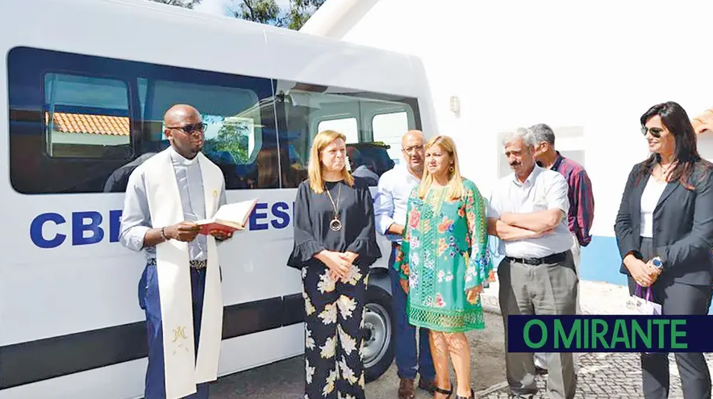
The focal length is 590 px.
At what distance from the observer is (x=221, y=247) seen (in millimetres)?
3402

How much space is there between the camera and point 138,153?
3120 mm

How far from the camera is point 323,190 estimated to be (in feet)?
10.9

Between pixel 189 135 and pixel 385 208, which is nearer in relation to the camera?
pixel 189 135

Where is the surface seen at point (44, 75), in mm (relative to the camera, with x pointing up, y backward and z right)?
(590, -2784, -1481)

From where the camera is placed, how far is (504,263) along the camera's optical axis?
3.56 m

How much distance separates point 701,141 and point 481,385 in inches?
173

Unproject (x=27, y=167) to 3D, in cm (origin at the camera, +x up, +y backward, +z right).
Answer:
(15, -274, -154)

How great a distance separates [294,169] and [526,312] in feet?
5.50

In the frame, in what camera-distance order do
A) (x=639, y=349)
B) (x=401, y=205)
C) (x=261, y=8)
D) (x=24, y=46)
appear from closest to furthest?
(x=24, y=46)
(x=639, y=349)
(x=401, y=205)
(x=261, y=8)

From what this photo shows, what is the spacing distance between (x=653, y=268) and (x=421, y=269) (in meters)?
1.21

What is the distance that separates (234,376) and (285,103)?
2.11 m

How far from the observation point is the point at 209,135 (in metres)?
3.43

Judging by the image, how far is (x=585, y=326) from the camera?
361cm

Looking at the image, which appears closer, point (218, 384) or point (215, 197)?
point (215, 197)

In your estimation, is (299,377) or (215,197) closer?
(215,197)

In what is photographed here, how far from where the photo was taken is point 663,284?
119 inches

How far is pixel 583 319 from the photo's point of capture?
356cm

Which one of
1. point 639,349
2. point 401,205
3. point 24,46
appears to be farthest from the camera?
point 401,205

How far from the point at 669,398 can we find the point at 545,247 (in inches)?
61.5

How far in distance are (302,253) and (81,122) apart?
4.30 ft

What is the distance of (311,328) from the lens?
337 centimetres

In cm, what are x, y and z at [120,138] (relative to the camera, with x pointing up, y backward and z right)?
(32, -306, -123)
